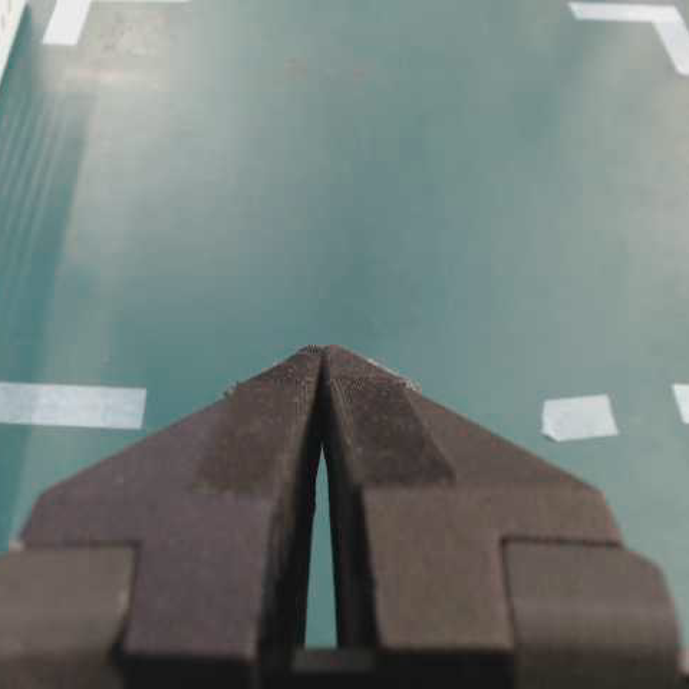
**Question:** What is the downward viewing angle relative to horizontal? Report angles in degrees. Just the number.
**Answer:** 49

